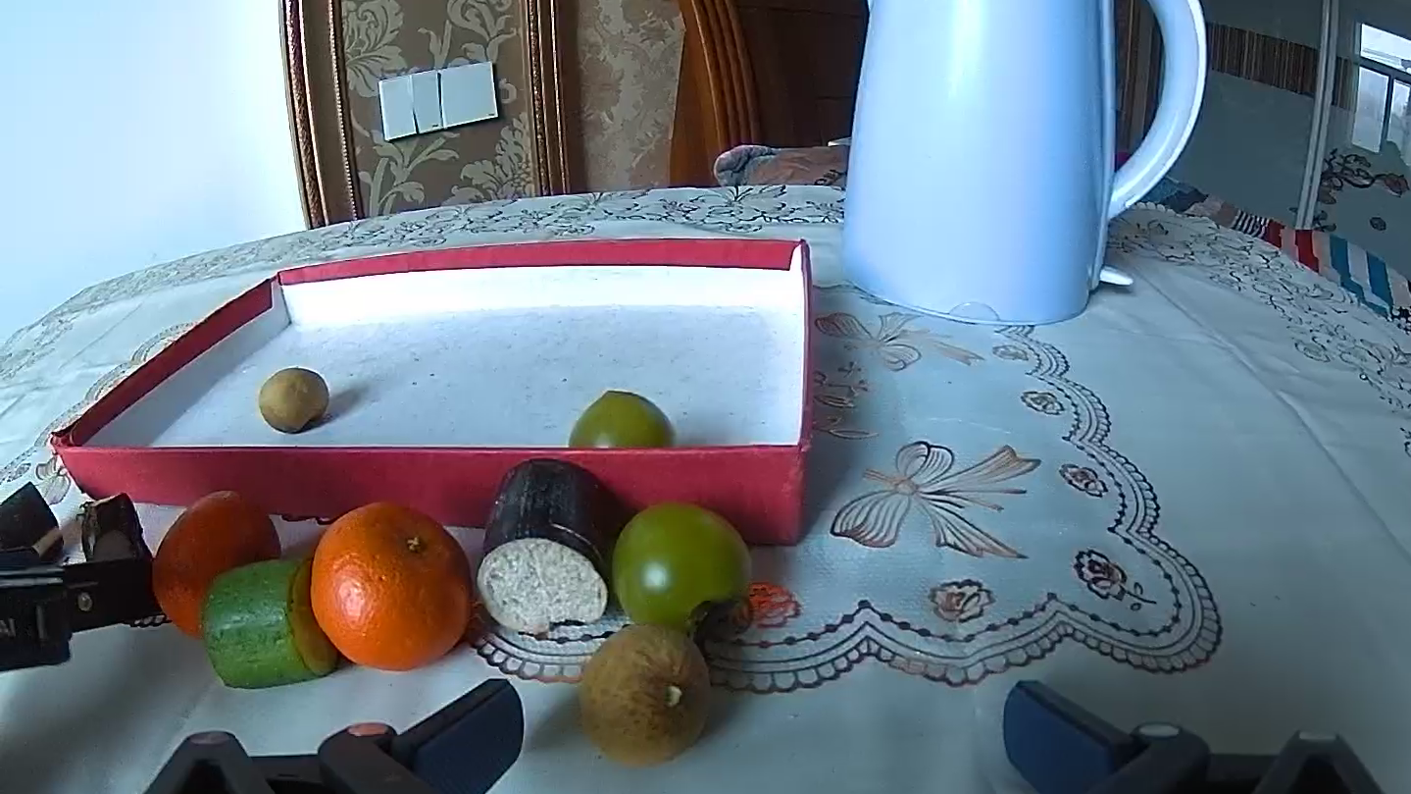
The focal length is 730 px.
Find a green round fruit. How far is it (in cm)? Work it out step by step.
Position in the image: (678, 561)
Endpoints: (614, 553), (749, 580)
Span in pixels = √((749 - 614)² + (580 - 553)²) = 138 px
Real span ≈ 3.4 cm
Depth = focal length · real span / span in pixels = 730 · 3.4 / 138 = 18.0 cm
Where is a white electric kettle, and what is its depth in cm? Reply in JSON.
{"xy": [982, 193], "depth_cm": 33.4}
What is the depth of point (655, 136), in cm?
118.1
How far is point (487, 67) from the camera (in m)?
0.872
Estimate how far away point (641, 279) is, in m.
0.355
